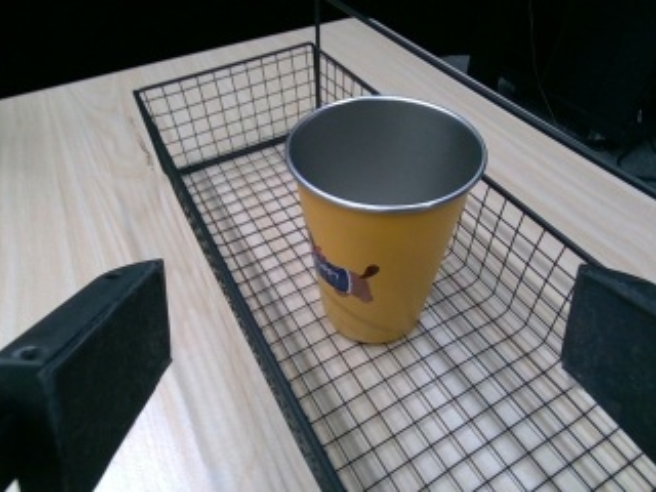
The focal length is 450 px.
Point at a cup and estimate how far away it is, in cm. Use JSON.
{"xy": [386, 156], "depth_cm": 24.0}
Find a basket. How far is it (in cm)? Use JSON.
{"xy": [447, 411], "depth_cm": 22.7}
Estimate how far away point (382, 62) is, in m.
0.504
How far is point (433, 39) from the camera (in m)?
1.442
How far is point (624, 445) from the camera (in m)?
0.213
